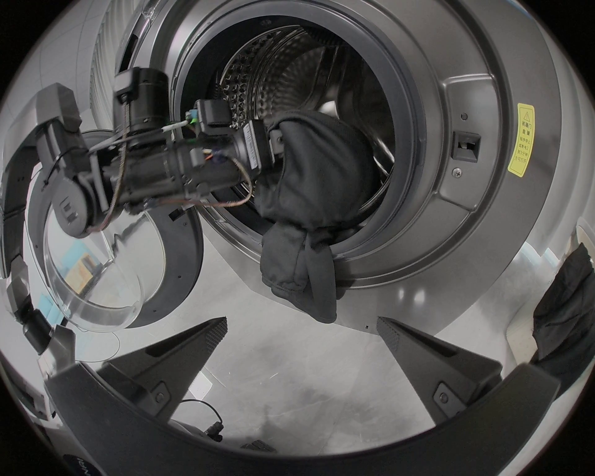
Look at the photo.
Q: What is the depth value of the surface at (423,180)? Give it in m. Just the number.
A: 0.105
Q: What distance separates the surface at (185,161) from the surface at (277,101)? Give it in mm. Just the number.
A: 410
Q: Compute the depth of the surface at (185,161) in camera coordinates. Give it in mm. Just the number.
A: 109
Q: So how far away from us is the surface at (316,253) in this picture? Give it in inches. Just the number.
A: 8.7
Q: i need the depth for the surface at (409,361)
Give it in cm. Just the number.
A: 6.1
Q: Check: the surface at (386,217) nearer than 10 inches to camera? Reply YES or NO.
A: YES
